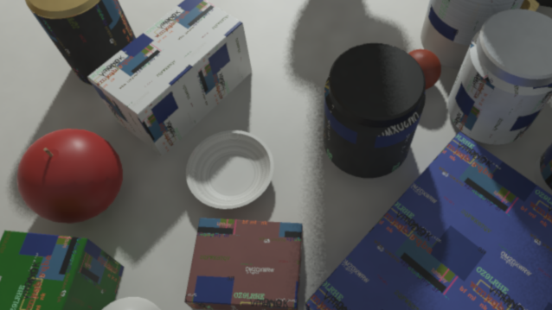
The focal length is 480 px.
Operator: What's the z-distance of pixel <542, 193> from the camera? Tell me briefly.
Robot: Judging by eye, pixel <542, 193> is 16.0 inches from the camera.
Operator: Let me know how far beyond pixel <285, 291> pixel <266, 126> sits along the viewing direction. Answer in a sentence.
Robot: The additional distance from the camera to pixel <266, 126>, beyond pixel <285, 291>, is 4.2 inches.
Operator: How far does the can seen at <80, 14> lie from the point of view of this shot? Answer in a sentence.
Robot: The camera is separated from the can seen at <80, 14> by 17.3 inches.
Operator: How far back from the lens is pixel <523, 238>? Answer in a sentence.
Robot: The distance between the camera and pixel <523, 238> comes out to 15.3 inches.
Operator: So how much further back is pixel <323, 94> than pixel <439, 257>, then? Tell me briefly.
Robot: The extra depth of pixel <323, 94> over pixel <439, 257> is 4.7 inches.
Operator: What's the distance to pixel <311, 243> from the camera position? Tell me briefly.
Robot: From the lens, pixel <311, 243> is about 17.0 inches away.
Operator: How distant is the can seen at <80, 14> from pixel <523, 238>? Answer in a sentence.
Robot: The segment joining pixel <523, 238> and the can seen at <80, 14> has a length of 16.9 inches.
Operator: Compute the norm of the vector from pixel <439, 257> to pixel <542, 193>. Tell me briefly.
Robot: The distance separating pixel <439, 257> and pixel <542, 193> is roughly 4.4 inches.
